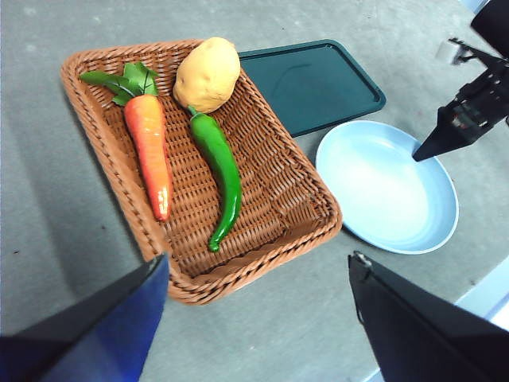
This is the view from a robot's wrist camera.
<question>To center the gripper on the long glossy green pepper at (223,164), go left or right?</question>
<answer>Horizontally, the long glossy green pepper at (223,164) is offset from the gripper to the left.</answer>
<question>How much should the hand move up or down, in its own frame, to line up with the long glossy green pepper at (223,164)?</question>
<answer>The gripper's vertical error to the long glossy green pepper at (223,164), expressed in its own frame, is 37 mm down.</answer>
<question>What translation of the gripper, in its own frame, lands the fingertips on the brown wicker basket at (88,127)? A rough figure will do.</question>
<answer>The move that takes the tool tip to the brown wicker basket at (88,127), in its own frame, is 158 mm left, 9 mm up and 226 mm forward.</answer>
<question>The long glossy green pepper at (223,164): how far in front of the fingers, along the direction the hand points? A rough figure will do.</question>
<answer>Along where the gripper points, the separation between its tips and the long glossy green pepper at (223,164) is 266 mm.</answer>
